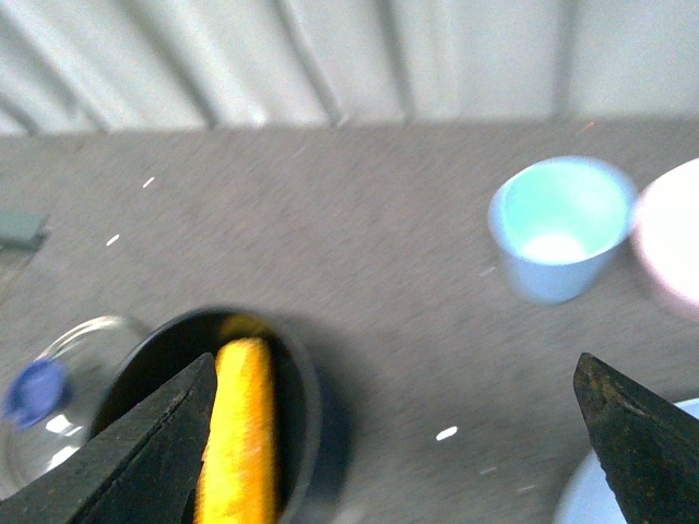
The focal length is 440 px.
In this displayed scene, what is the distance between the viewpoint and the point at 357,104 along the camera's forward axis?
466 millimetres

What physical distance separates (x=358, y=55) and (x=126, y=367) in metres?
0.331

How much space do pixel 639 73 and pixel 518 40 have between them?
10.6 cm

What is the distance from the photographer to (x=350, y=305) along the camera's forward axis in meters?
0.374

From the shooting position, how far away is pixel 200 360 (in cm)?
9.4

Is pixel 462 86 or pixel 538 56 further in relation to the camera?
pixel 462 86

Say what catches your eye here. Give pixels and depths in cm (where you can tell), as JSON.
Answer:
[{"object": "corn", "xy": [243, 427], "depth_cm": 29.9}, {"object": "pot", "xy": [311, 415]}]

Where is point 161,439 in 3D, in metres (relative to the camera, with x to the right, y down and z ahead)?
(-0.033, 0.030, 0.076)

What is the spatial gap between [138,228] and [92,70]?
208mm

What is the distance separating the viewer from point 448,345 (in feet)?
1.081

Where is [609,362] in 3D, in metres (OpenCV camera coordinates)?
(0.173, 0.064, 0.287)

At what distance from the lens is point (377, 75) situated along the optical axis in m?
0.426

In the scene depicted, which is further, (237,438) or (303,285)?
(303,285)

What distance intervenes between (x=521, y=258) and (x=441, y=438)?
0.135 metres

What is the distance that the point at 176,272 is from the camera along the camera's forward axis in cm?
46.4

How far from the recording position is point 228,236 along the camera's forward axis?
463mm

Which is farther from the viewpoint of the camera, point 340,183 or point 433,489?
point 340,183

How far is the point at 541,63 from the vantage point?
1.210ft
